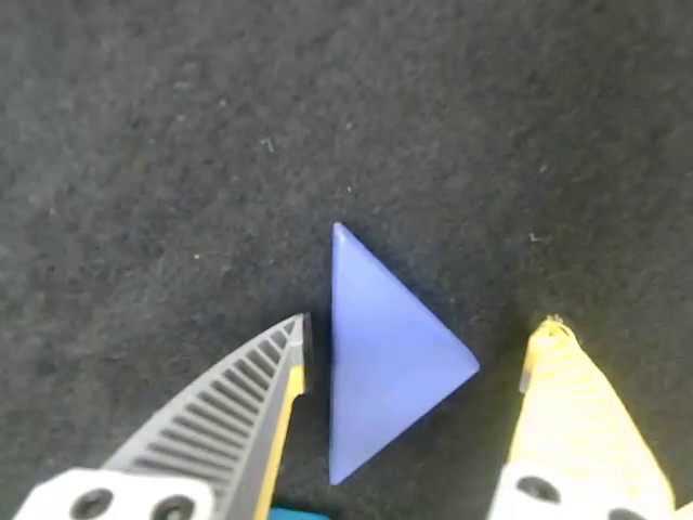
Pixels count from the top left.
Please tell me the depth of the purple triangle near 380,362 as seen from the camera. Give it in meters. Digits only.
0.115
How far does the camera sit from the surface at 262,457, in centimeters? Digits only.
8.7
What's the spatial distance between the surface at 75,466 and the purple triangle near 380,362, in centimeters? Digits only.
8.0
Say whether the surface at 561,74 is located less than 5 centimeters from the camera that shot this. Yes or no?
No.
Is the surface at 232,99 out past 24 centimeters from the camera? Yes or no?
No.
